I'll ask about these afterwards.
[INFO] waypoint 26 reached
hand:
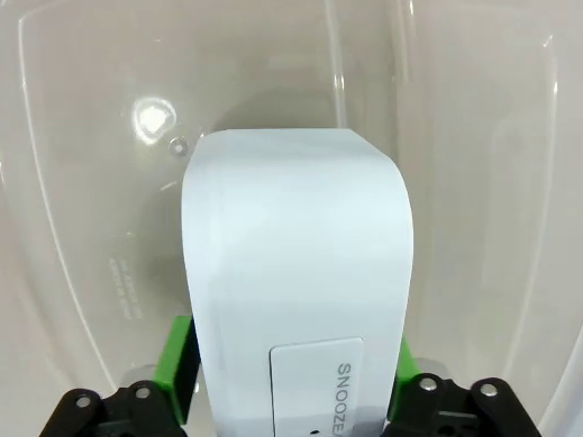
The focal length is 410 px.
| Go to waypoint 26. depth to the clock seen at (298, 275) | 7.9 cm. |
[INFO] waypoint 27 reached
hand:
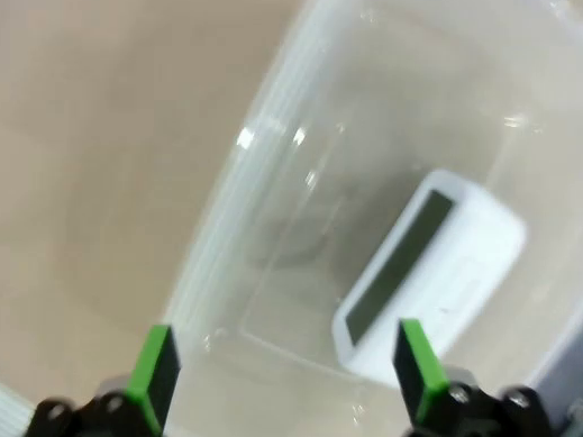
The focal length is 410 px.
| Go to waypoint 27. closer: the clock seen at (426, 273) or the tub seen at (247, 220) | The clock. |
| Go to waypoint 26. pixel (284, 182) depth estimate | 8.1 cm. |
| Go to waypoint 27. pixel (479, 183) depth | 27.6 cm. |
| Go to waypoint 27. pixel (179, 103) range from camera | 26.1 cm. |
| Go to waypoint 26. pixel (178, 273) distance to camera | 16.2 cm. |
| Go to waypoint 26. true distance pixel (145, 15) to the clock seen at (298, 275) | 10.4 cm. |
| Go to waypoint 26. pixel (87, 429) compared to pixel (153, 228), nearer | Pixel (87, 429). |
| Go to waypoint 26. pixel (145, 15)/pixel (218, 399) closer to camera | Pixel (218, 399). |
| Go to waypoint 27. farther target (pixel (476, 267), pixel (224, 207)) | Pixel (224, 207). |
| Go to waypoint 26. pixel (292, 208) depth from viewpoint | 7.9 cm. |
